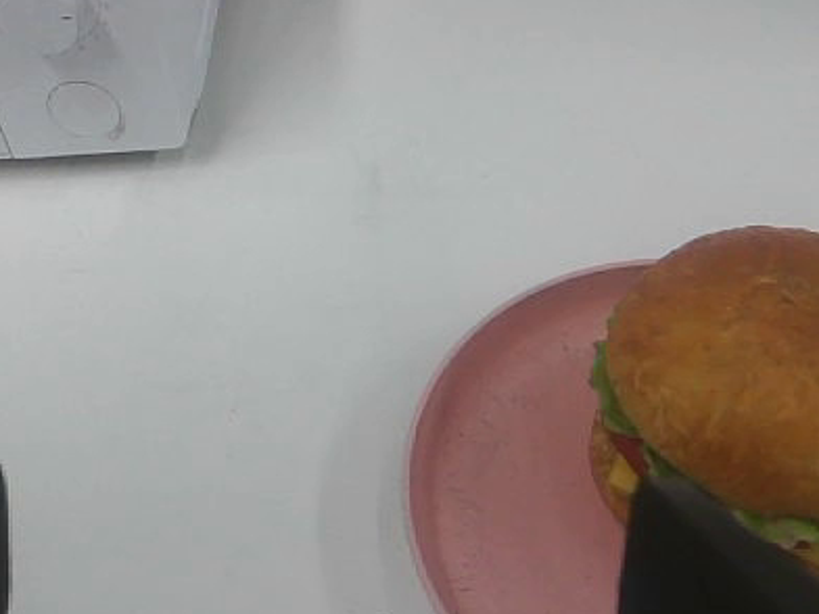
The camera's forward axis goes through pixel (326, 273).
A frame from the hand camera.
- how far away is the burger from the gripper's fingertips in x, y and z? use centimeters and camera axes x right, y down, z forward, measuring from the fingertips.
= (13.0, -0.2, 18.7)
- Using camera axes x right, y down, z forward, what displacement in centimeters would take the gripper's fingertips to the round button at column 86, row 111?
= (-12.0, -11.0, 39.9)
